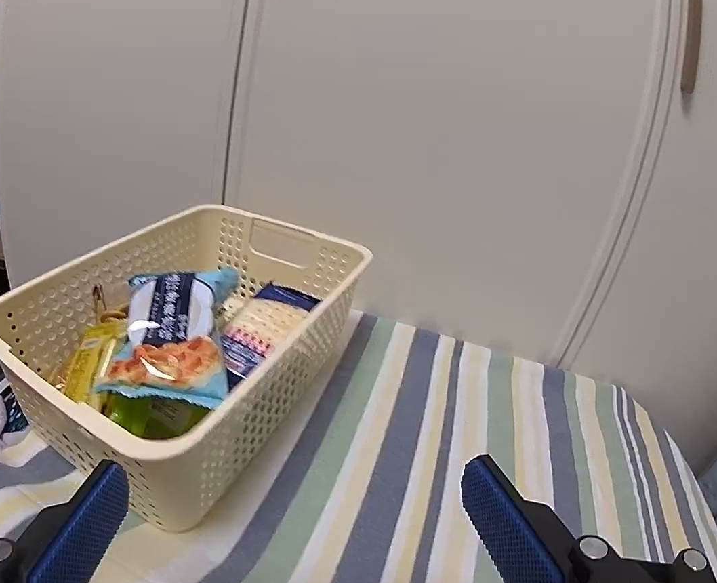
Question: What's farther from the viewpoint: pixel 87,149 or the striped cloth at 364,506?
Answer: pixel 87,149

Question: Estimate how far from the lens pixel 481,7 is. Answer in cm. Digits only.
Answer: 33.7

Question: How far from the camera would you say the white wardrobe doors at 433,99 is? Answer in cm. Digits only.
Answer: 39.0

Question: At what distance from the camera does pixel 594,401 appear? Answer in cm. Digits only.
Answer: 44.5

